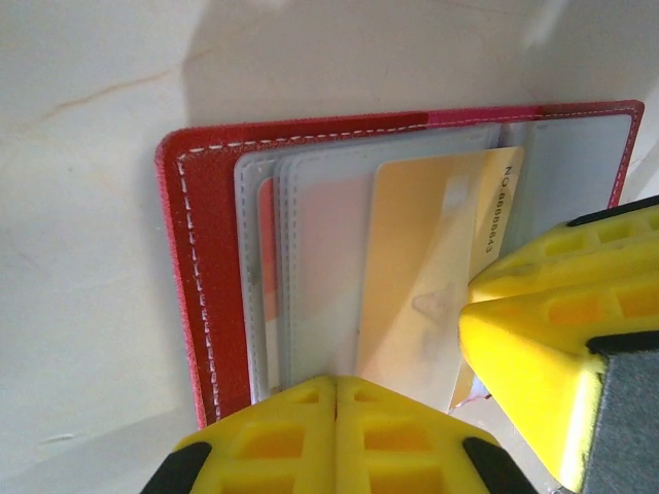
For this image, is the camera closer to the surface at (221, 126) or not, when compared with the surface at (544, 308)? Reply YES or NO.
YES
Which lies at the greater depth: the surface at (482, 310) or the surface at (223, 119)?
the surface at (482, 310)
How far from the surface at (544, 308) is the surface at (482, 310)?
around 14mm
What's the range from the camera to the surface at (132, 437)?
around 79mm
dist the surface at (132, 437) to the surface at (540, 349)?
around 83mm
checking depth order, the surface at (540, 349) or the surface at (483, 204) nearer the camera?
the surface at (540, 349)
